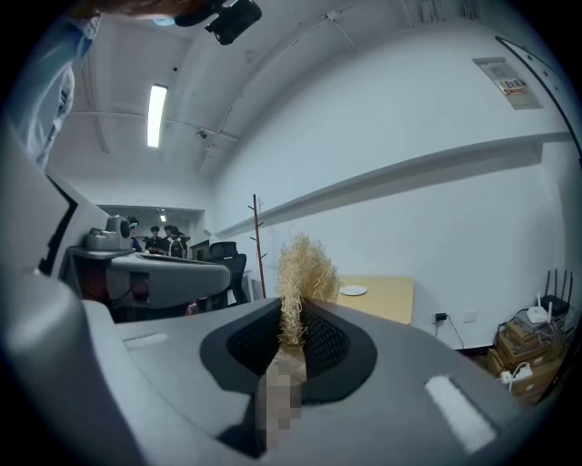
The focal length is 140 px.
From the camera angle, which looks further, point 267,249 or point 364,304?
point 267,249

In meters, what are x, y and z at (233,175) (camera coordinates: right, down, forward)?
(-1.092, -1.026, 2.288)

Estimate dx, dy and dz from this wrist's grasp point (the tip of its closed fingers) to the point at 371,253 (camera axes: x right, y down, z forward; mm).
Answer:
(590, 112, 827)

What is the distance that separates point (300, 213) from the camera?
4.615 feet

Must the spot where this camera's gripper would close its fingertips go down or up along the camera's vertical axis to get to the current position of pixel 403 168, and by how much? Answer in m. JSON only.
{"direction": "up", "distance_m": 0.472}

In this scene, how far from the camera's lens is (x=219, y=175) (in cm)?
285.0

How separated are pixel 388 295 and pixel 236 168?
2.59 metres

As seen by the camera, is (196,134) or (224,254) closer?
(224,254)

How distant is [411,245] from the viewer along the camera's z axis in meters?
0.74

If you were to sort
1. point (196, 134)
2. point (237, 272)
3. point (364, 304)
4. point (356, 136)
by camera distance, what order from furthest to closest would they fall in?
1. point (196, 134)
2. point (237, 272)
3. point (356, 136)
4. point (364, 304)

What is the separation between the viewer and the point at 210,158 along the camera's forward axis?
260.8 cm

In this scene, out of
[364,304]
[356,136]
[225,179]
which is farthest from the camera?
[225,179]

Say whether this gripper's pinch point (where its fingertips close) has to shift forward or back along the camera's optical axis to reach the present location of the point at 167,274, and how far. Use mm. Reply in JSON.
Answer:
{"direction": "back", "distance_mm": 36}

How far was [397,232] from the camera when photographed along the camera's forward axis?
2.643 feet

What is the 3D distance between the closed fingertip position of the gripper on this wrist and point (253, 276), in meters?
2.14

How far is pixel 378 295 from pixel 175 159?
4.30 metres

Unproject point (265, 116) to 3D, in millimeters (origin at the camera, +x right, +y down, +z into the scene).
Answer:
(-392, -1658, 1631)

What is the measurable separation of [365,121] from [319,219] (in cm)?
88.6

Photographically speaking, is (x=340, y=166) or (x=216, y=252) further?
(x=216, y=252)

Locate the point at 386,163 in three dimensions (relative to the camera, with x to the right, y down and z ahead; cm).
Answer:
(59.2, -42.9, 71.5)

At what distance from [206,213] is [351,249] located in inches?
136.66

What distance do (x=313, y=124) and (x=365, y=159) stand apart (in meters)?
0.66

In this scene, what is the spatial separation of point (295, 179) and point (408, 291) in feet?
3.98

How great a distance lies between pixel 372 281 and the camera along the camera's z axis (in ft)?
2.62

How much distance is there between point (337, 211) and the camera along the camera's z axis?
1.12m

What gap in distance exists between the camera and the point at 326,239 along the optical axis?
3.944 ft

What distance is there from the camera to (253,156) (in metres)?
1.81
